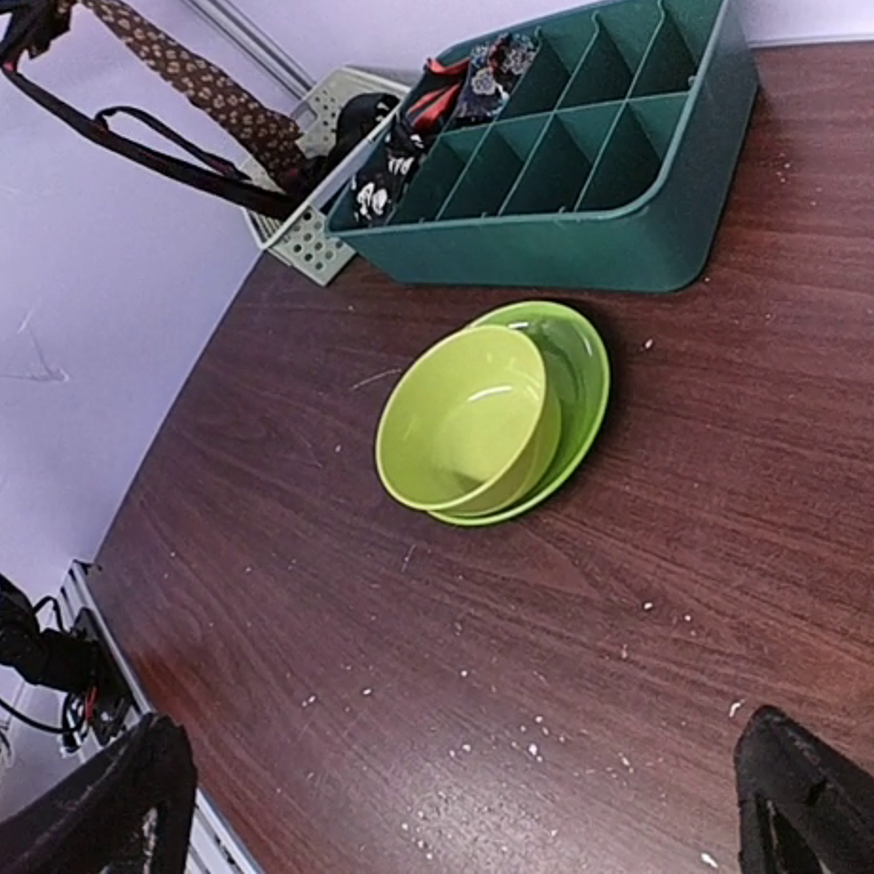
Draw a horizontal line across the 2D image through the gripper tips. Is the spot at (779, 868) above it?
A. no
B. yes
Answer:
A.
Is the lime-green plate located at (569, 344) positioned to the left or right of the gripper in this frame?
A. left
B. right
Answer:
B.
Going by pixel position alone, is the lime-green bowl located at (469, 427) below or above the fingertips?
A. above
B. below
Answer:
A.
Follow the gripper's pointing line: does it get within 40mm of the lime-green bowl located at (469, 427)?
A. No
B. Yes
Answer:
A.
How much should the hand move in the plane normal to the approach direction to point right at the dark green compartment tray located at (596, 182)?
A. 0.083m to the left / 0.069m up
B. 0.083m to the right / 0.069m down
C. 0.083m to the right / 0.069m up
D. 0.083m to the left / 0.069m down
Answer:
C.
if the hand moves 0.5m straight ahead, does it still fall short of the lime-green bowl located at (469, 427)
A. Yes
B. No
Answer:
B.
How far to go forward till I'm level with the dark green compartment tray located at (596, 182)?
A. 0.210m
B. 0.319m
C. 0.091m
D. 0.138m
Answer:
B.
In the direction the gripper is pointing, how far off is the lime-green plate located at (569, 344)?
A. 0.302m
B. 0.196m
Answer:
A.
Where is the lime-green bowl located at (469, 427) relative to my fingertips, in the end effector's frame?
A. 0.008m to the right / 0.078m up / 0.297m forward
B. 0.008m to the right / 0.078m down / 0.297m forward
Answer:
B.
